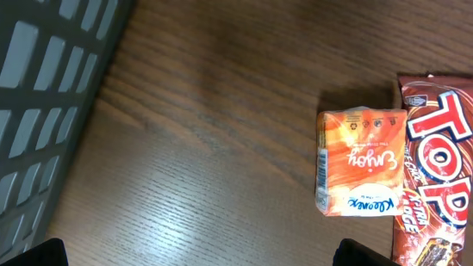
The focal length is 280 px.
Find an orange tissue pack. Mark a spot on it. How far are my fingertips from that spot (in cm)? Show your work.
Where the fingertips would meet: at (196, 254), depth ≈ 9.5 cm
Orange tissue pack: at (361, 132), depth ≈ 18.9 cm
Ahead = object depth - fingertip depth = 18.9 - 9.5 = 9.4 cm
Right of the fingertips ≈ 11.1 cm
Down from the fingertips ≈ -5.0 cm
Straight-line distance = √(ahead² + right² + down²) = √(9.4² + 11.1² + (-5.0)²) = 15.4 cm
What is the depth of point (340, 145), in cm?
19.2
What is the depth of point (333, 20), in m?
0.20
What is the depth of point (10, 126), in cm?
12.4
